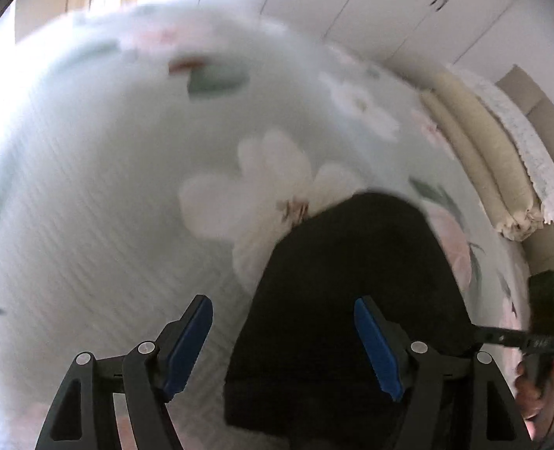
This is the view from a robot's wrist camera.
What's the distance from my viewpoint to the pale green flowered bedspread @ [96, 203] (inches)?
about 5.8in
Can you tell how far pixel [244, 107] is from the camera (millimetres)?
about 262mm
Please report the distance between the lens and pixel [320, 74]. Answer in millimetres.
about 414mm
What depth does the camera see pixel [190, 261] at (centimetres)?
about 15.8cm
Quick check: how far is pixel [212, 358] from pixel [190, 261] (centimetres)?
about 6.7cm
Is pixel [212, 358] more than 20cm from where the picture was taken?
no
